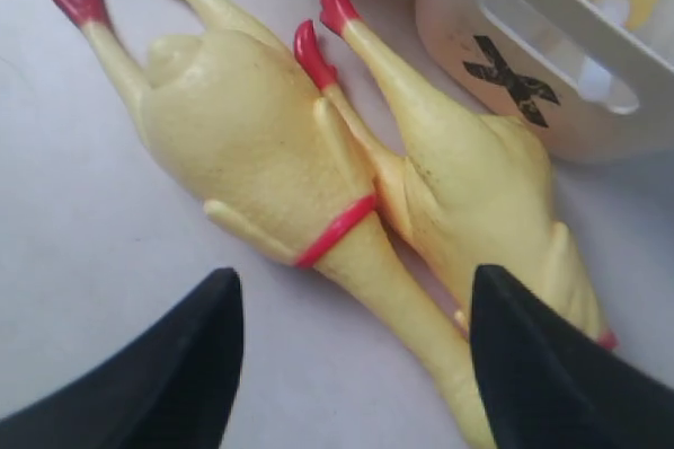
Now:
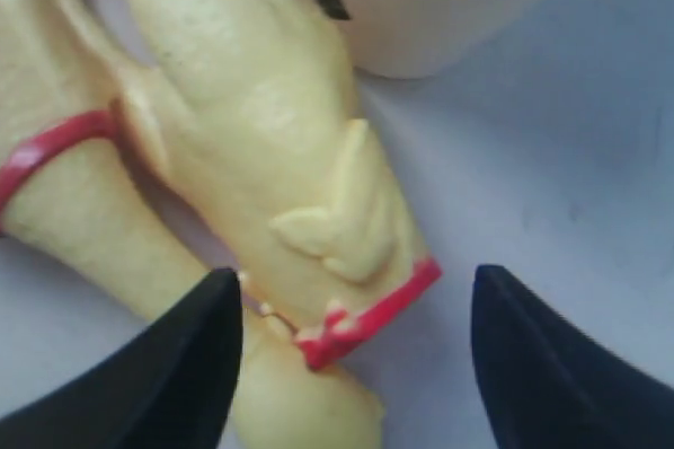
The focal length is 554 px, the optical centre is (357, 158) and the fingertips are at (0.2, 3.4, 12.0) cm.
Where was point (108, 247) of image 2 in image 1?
[379, 288]
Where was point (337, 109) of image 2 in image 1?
[545, 219]
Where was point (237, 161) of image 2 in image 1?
[471, 247]
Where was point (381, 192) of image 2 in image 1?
[578, 285]
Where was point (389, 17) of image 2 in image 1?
[581, 134]
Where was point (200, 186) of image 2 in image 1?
[436, 252]
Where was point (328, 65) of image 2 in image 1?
[538, 185]
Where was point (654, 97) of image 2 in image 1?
out of view
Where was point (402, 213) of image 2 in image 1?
[592, 301]
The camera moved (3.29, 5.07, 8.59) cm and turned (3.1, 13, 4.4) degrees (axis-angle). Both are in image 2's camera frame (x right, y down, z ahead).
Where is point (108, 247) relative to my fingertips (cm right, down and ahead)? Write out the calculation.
In image 1: (379, 288)
Lens distortion: small
With the camera's turn undone = (379, 288) rotated by (-3.1, -13, -4.4) degrees = (263, 325)
Shift in x = 263 − 108 = 155 px
Pixels from centre = 263 − 357 = -94 px
Depth = (focal length × move right − pixels from centre × move ahead) / shift = (554 × 3.29 − (-94) × 8.59) / 155 = (1822.66 − (-807.46)) / 155 = 2630.12 / 155 = 17.0 cm
Right of the camera = (x − centre x) × depth / focal length = (108 − 357) × 17.0 / 554 = -7.6 cm
Down from the camera = (y − centre y) × depth / focal length = (247 − 158) × 17.0 / 554 = 2.7 cm
From the fingertips = (right, down, depth) − fingertips = (-7.6, 2.7, 17.0) − (0.2, 3.4, 12.0) = (-7.8, -0.7, 5.0) cm
Between the fingers? no
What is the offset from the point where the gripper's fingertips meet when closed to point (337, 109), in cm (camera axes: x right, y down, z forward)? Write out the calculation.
In image 1: (545, 219)
Lens distortion: small
With the camera's turn undone = (545, 219) rotated by (-3.1, -13, -4.4) degrees = (419, 237)
Shift in y = 237 − 109 = 128 px
Pixels from centre = 237 − 158 = 79 px
Depth = (focal length × move down − pixels from centre × move ahead) / shift = (554 × 5.07 − 79 × 8.59) / 128 = (2808.78 − 678.61) / 128 = 2130.17 / 128 = 16.6 cm
Right of the camera = (x − centre x) × depth / focal length = (337 − 357) × 16.6 / 554 = -0.6 cm
Down from the camera = (y − centre y) × depth / focal length = (109 − 158) × 16.6 / 554 = -1.5 cm
From the fingertips = (right, down, depth) − fingertips = (-0.6, -1.5, 16.6) − (0.2, 3.4, 12.0) = (-0.8, -4.9, 4.6) cm
Between the fingers? no
